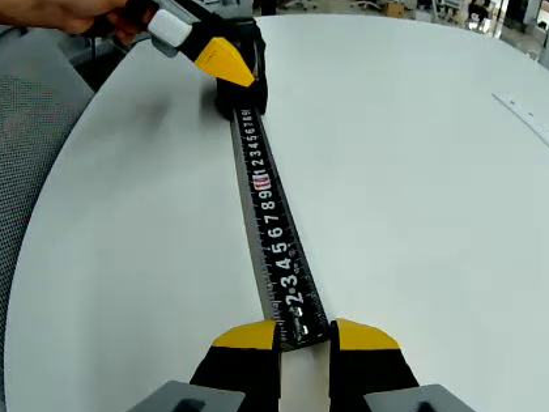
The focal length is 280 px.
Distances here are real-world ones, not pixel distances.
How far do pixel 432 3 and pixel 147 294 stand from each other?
537.6 cm

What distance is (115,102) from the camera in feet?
1.01

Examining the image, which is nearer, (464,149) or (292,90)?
(464,149)

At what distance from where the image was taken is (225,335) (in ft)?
0.30

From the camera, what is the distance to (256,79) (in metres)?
0.23

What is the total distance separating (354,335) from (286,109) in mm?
212

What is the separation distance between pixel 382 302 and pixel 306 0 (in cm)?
491.6

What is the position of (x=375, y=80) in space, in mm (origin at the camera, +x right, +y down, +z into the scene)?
(116, -147, 285)

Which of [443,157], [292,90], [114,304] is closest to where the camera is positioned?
[114,304]

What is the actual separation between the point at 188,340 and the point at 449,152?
0.776 ft

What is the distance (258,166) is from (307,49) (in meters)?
0.27

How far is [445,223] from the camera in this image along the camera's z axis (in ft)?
0.52

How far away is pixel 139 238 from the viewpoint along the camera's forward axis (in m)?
0.17

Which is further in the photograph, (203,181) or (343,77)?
(343,77)

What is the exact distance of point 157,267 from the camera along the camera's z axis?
0.510ft

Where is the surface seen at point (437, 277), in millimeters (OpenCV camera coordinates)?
(92, 44, 136)

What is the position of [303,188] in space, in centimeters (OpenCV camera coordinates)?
(2.0, -1.1, 18.6)

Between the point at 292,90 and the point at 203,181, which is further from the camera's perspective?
the point at 292,90

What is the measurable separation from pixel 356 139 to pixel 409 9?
16.162ft

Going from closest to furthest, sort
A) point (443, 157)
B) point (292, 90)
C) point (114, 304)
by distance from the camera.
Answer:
1. point (114, 304)
2. point (443, 157)
3. point (292, 90)

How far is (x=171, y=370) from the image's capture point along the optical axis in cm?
11.7

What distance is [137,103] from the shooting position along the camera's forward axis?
0.30m

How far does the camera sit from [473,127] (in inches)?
8.67
